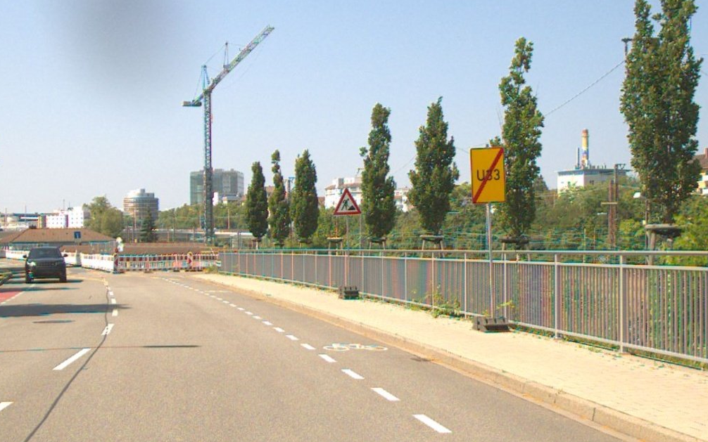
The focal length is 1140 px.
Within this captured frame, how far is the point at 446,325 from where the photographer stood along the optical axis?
64.3ft

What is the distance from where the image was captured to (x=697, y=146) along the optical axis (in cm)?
1722

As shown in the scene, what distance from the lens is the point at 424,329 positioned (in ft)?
64.5

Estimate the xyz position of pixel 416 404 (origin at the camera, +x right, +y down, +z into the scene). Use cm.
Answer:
(61, 173, 1119)

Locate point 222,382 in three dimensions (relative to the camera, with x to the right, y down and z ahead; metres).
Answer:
(-1.50, 1.76, 12.91)

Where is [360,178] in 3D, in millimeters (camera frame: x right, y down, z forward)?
(225, -1363, 37846)

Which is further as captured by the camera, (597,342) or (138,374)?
(597,342)

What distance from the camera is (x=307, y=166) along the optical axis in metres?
51.6

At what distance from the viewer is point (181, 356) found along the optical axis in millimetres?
16017

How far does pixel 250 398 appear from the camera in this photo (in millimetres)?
11651

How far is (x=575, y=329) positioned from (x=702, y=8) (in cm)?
487

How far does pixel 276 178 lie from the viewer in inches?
2304

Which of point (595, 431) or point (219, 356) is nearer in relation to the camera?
point (595, 431)

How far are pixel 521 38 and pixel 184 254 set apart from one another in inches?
2117

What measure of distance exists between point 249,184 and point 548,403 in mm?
54981

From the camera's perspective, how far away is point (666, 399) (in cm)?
1055

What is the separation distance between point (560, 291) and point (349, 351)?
342 centimetres

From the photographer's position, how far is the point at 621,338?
15412mm

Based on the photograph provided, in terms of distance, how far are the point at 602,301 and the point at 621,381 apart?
13.9ft

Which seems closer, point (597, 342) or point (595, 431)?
point (595, 431)

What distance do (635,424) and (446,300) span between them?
14.3 metres

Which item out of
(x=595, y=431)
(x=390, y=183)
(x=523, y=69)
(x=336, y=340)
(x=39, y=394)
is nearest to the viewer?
(x=595, y=431)

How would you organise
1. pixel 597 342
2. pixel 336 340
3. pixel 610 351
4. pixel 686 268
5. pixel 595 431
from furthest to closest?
1. pixel 336 340
2. pixel 597 342
3. pixel 610 351
4. pixel 686 268
5. pixel 595 431
